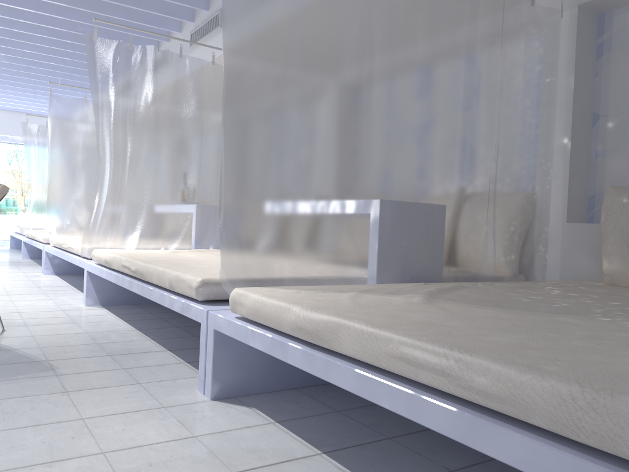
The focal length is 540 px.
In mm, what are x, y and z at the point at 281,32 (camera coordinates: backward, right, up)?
(-2041, -123, 763)

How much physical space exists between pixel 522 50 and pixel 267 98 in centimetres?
154

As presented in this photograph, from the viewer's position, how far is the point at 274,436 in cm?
158

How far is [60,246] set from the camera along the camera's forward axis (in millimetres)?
4871

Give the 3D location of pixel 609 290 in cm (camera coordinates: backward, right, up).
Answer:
(-230, 124, -23)

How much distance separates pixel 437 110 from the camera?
2.50 meters

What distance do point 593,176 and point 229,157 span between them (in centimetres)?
217

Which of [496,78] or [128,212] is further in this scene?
[128,212]

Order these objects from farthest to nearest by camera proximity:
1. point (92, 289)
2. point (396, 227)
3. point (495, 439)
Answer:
1. point (92, 289)
2. point (396, 227)
3. point (495, 439)

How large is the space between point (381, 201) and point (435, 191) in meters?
0.32

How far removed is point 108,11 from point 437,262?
160 inches

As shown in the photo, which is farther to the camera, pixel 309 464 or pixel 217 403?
pixel 217 403

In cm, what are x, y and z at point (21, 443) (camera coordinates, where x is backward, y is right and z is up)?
(-145, -78, -55)

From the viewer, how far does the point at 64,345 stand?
2573 mm

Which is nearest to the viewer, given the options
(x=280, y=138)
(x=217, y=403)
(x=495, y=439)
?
(x=495, y=439)

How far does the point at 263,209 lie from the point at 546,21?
1994 mm

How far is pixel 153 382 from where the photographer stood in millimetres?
2046

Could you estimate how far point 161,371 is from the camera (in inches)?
86.7

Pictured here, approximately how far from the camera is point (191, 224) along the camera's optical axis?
163 inches

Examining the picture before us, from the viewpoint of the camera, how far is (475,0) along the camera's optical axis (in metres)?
2.60

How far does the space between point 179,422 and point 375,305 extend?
710mm

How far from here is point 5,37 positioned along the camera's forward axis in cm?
573

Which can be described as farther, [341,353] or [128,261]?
[128,261]
